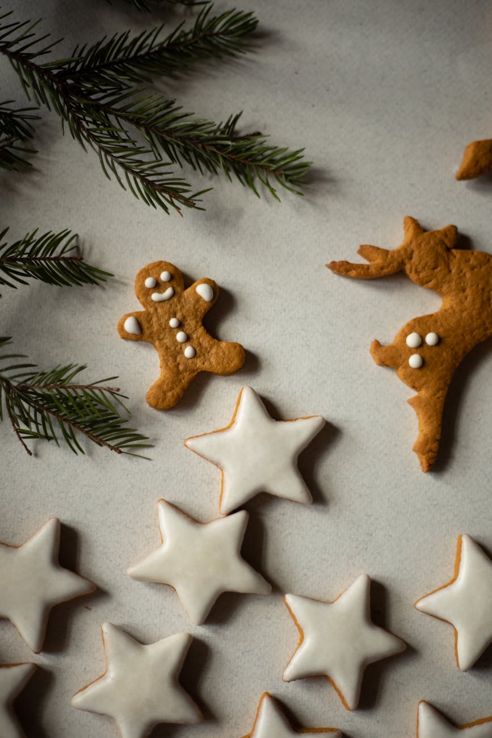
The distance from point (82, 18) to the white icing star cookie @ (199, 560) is 28.6 cm.
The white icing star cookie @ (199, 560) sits 45.3 cm from the camera.
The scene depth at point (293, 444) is 45.3 cm.
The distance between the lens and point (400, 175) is 46.1 cm.
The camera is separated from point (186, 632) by 46.4 cm.
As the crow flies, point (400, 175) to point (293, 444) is 14.8 cm.
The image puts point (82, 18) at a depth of 46.8 cm.
